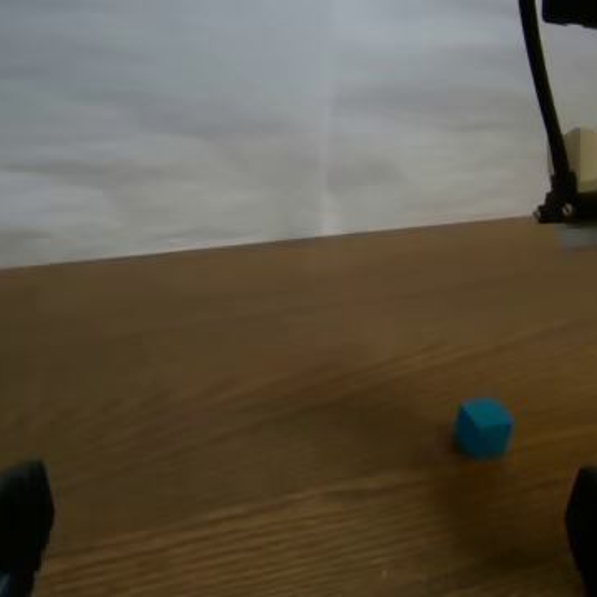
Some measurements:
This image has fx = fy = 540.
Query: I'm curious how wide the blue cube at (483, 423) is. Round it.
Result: 3 cm
